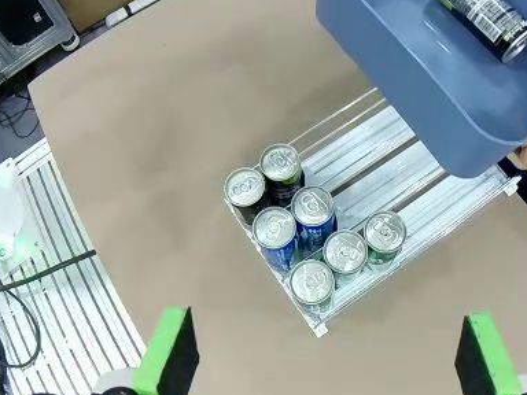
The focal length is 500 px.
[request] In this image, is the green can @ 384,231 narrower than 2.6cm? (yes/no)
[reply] No
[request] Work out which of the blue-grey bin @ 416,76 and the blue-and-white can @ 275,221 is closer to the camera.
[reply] The blue-grey bin
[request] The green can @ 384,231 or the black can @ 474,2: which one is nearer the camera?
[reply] The black can
